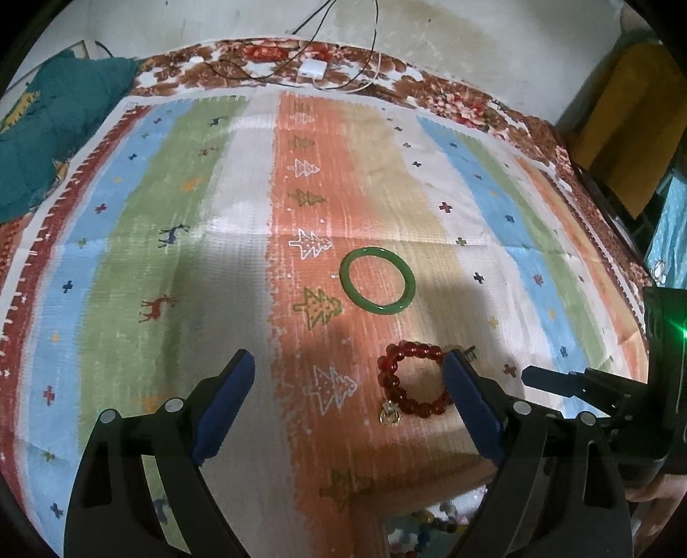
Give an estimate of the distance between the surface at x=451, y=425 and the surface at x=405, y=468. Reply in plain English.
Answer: The actual distance between the surface at x=451, y=425 and the surface at x=405, y=468 is close to 5.6 centimetres.
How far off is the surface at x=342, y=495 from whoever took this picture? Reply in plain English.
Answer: From the lens, the surface at x=342, y=495 is about 14.5 centimetres away.
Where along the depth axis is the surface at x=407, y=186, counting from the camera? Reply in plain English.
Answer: Measured from the camera, the surface at x=407, y=186 is 35.5 centimetres away.
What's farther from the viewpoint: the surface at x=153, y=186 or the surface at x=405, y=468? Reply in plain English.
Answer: Comparing the surface at x=405, y=468 and the surface at x=153, y=186, the more distant object is the surface at x=153, y=186.
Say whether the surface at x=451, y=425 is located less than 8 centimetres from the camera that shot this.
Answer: nope
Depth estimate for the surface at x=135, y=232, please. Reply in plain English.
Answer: From the viewpoint of this photo, the surface at x=135, y=232 is 20.9 centimetres away.
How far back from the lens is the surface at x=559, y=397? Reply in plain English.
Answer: Looking through the camera, the surface at x=559, y=397 is about 22.2 centimetres away.
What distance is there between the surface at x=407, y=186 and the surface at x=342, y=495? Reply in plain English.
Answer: As the crow flies, the surface at x=407, y=186 to the surface at x=342, y=495 is 37.1 centimetres.
